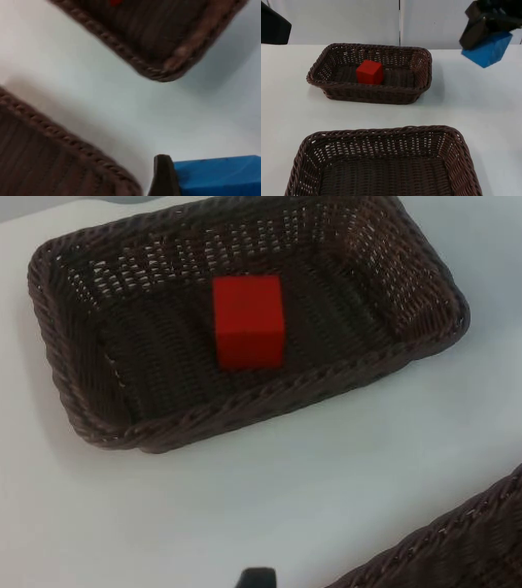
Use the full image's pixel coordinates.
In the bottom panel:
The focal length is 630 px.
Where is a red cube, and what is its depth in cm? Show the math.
Location: (250, 319)
Edge pixels: (246, 276), (251, 367)
Apparent span = √((251 - 246)² + (367 - 276)²) = 91 px
Real span ≈ 6.7 cm
Distance = focal length · real span / apparent span = 630 · 6.7 / 91 = 46.4 cm
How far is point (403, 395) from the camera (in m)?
0.507
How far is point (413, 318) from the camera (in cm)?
50.3
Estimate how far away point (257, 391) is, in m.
0.419
